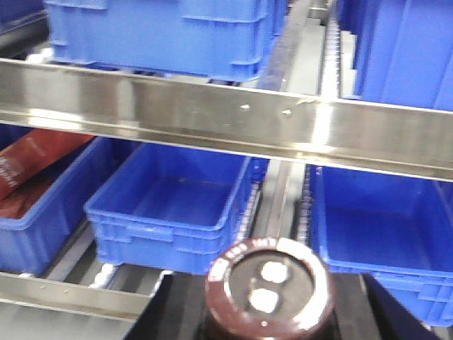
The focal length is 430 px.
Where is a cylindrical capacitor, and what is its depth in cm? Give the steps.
Location: (268, 286)
Edges: (207, 323), (327, 323)
Apparent size = 327 - 207 = 120 px
True size ≈ 2.5 cm
Distance from the camera = focal length × true size / apparent size = 430 × 2.5 / 120 = 9.0 cm
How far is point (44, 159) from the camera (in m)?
1.425
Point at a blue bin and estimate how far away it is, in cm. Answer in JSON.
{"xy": [168, 212], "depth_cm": 154.0}
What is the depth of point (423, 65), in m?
0.568
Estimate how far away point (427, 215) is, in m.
1.386
